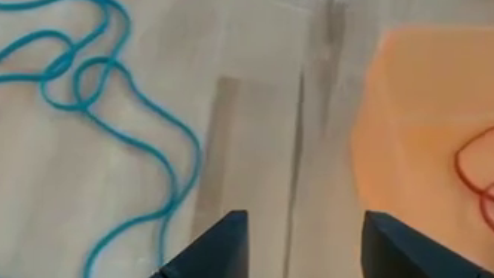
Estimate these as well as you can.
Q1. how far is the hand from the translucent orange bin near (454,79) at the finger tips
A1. 15.5 cm in a straight line.

